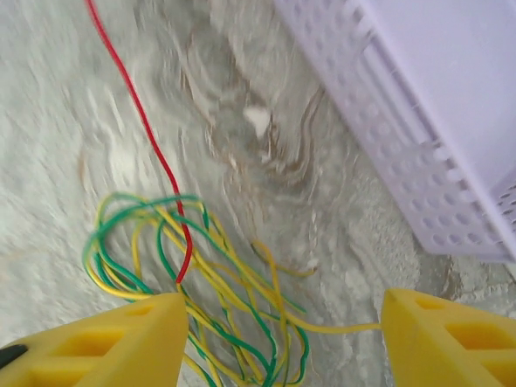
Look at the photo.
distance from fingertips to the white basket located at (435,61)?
31 cm
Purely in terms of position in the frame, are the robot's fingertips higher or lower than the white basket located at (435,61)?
lower
